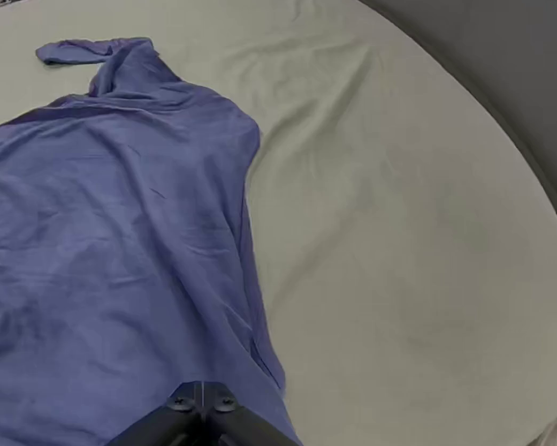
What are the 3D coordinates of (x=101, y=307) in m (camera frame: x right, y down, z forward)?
(-0.125, 0.060, 0.186)

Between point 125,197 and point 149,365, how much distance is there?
14.7 cm

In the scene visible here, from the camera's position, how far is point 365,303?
0.235 metres

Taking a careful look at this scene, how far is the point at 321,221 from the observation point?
0.272 m

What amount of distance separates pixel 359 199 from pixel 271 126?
12.8 cm

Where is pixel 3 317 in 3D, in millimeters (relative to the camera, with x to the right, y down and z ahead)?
(-203, 69, 154)

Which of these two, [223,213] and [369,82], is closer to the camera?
[223,213]

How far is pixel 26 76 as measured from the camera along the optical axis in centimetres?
34.4

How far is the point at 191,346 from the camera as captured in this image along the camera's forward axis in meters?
0.188

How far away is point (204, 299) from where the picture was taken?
0.672 feet

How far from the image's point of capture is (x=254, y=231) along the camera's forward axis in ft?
0.823

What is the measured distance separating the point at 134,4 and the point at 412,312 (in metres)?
0.862

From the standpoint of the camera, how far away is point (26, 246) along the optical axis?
0.634 ft

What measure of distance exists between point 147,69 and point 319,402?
0.423 metres

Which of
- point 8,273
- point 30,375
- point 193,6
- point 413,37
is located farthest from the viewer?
point 413,37

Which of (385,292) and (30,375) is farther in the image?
(385,292)

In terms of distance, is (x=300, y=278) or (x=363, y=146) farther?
(x=363, y=146)

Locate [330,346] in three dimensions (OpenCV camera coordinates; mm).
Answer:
(41, 87, 208)

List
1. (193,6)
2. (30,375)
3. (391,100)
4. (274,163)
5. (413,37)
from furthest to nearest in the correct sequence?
1. (413,37)
2. (193,6)
3. (391,100)
4. (274,163)
5. (30,375)

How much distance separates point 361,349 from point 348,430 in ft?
0.198

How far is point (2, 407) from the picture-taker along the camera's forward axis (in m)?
0.122

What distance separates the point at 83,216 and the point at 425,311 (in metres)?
0.307

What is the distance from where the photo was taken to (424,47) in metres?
0.731
